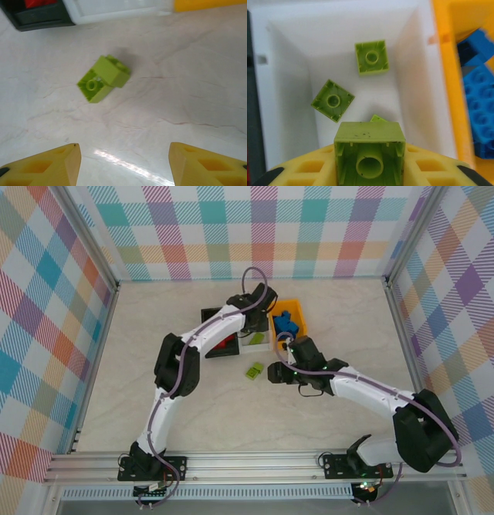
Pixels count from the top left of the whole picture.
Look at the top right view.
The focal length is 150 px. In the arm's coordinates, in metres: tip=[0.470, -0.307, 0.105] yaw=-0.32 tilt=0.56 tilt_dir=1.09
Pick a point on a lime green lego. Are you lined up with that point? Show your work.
Lime green lego: pixel (369, 149)
Spot straight below the gripper: (369, 150)
Gap right in the picture ≈ -0.002 m
Gap up in the picture ≈ 0.007 m
Picture right, in the arm's axes = (cos(yaw), sin(yaw)) = (cos(-0.32), sin(-0.32)) = (0.949, -0.315)
Picture up, in the arm's axes = (-sin(yaw), cos(yaw)) = (0.315, 0.949)
Move = gap right × picture right + gap up × picture up = -0.002 × (0.949, -0.315) + 0.007 × (0.315, 0.949) = (0.000, 0.007) m
New position = tip + move = (0.470, -0.307) + (0.000, 0.007) = (0.470, -0.300) m
Length of the move = √(0.000² + 0.007²) = 0.007 m
Lined up (within 0.02 m)? 0.007 < 0.02, so yes
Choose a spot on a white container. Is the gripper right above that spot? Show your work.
White container: pixel (293, 97)
Spot straight below the gripper: (369, 150)
Gap right in the picture ≈ -0.059 m
Gap up in the picture ≈ 0.035 m
Picture right, in the arm's axes = (cos(yaw), sin(yaw)) = (cos(-0.32), sin(-0.32)) = (0.949, -0.315)
Picture up, in the arm's axes = (-sin(yaw), cos(yaw)) = (0.315, 0.949)
Move = gap right × picture right + gap up × picture up = -0.059 × (0.949, -0.315) + 0.035 × (0.315, 0.949) = (-0.045, 0.052) m
New position = tip + move = (0.470, -0.307) + (-0.045, 0.052) = (0.425, -0.255) m
Length of the move = √((-0.045)² + 0.052²) = 0.069 m
Lined up (within 0.02 m)? 0.069 ≥ 0.02, so no
